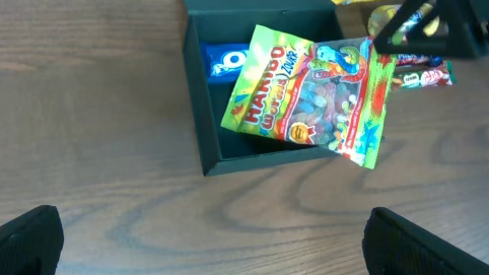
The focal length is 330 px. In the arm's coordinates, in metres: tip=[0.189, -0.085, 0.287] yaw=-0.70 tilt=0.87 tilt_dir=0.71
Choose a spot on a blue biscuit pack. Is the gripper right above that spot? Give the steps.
Blue biscuit pack: pixel (224, 55)
Spot straight below the gripper: (157, 241)
Offset right in the image ~ 0.068 m
Offset up in the image ~ 0.222 m
Image right, in the arm's axes = (cos(yaw), sin(yaw)) = (cos(-0.70), sin(-0.70)) = (0.765, -0.644)
Image up, in the arm's axes = (-sin(yaw), cos(yaw)) = (0.644, 0.765)
Move = offset right * image right + offset up * image up = 0.068 * (0.765, -0.644) + 0.222 * (0.644, 0.765) = (0.195, 0.126) m
Goal = tip + move = (0.189, -0.085) + (0.195, 0.126) = (0.384, 0.041) m
Length of the move = sqrt(0.195**2 + 0.126**2) = 0.232 m
Lined up (within 0.02 m)? 0.232 >= 0.02, so no
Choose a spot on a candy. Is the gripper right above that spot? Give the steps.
Candy: pixel (307, 96)
Spot straight below the gripper: (157, 241)
Offset right in the image ~ 0.152 m
Offset up in the image ~ 0.150 m
Image right, in the arm's axes = (cos(yaw), sin(yaw)) = (cos(-0.70), sin(-0.70)) = (0.765, -0.644)
Image up, in the arm's axes = (-sin(yaw), cos(yaw)) = (0.644, 0.765)
Move = offset right * image right + offset up * image up = 0.152 * (0.765, -0.644) + 0.150 * (0.644, 0.765) = (0.213, 0.017) m
Goal = tip + move = (0.189, -0.085) + (0.213, 0.017) = (0.402, -0.068) m
Length of the move = sqrt(0.213**2 + 0.017**2) = 0.214 m
Lined up (within 0.02 m)? 0.214 >= 0.02, so no
